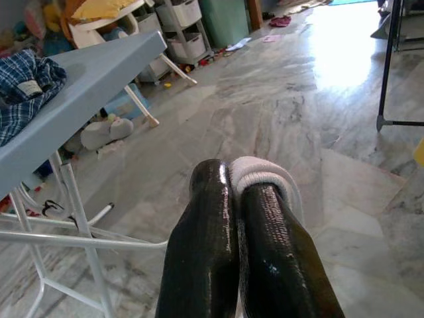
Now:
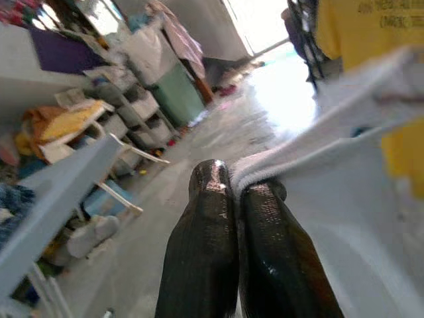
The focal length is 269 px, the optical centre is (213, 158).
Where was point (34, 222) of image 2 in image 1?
[63, 105]
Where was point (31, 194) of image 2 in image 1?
[63, 74]
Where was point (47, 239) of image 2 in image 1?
[74, 127]
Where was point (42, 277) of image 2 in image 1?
[60, 161]
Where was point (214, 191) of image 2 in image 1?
on the gripper
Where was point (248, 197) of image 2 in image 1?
on the gripper
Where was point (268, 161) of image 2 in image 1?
moved
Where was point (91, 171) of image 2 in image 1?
[129, 67]
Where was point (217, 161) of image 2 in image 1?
moved
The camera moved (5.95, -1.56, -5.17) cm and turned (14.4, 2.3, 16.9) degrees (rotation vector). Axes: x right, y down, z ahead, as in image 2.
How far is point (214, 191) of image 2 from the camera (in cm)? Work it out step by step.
Match in image 1: it moves with the camera, so can't triangulate
Estimated depth ~ 7.3 cm
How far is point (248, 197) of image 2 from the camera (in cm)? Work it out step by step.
Match in image 1: it moves with the camera, so can't triangulate
Estimated depth ~ 7.4 cm
